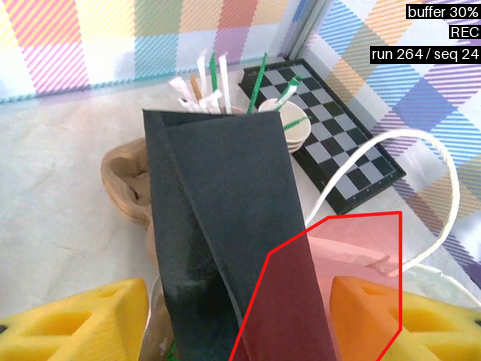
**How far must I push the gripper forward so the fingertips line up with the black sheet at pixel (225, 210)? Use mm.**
29mm or so.

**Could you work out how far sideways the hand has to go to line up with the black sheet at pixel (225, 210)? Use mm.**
Approximately 5mm to the left.

